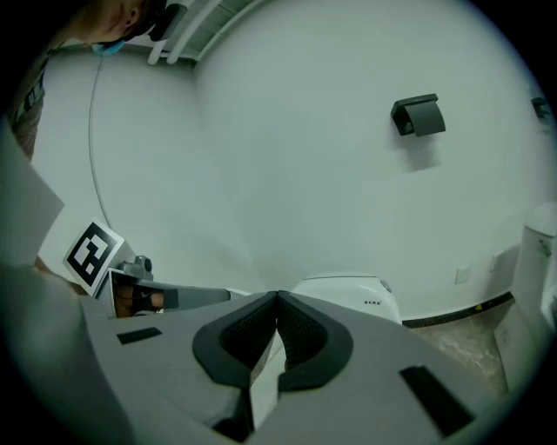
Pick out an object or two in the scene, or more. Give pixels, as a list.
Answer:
- black box (418, 115)

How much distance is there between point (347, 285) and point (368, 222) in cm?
29.4

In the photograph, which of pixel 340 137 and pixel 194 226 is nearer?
pixel 340 137

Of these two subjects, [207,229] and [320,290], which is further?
[207,229]

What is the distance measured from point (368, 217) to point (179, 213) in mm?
986

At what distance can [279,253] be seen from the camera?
0.793m

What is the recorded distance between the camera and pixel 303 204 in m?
0.628

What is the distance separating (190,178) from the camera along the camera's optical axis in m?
0.769

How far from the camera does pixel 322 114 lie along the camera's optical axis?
0.457 m

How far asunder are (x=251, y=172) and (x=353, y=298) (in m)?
0.771

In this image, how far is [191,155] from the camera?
31.50 inches

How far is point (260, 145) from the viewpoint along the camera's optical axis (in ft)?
2.180

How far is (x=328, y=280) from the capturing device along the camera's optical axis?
1.249 feet

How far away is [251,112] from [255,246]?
857 millimetres

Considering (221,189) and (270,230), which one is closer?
(270,230)

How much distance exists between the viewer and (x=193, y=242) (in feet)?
2.335

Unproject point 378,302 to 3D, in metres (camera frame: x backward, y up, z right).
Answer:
(-0.265, -0.209, 0.263)

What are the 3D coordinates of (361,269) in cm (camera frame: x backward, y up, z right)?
(-54.4, -22.5, 39.6)
